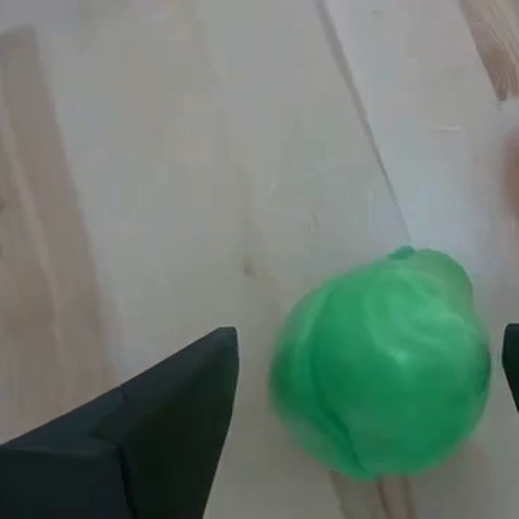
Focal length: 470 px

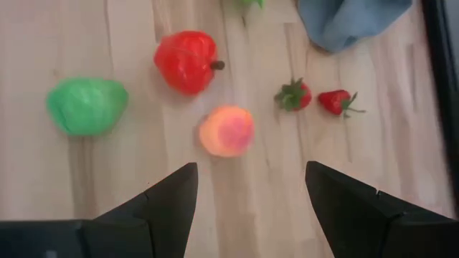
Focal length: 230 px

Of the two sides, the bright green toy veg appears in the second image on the left.
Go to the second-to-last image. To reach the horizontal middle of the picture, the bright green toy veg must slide left.
